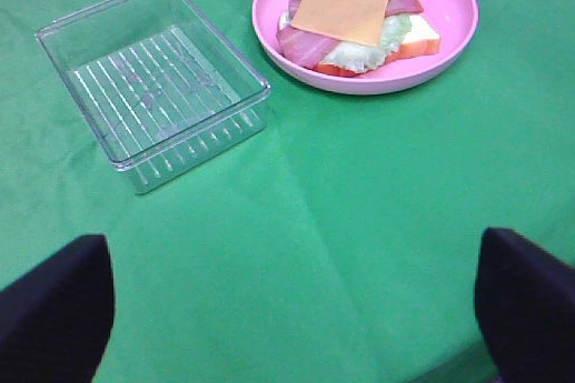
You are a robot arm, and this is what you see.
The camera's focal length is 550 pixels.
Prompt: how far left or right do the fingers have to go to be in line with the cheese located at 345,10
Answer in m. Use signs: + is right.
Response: 0.055

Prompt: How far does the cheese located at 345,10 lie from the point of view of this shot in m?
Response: 0.510

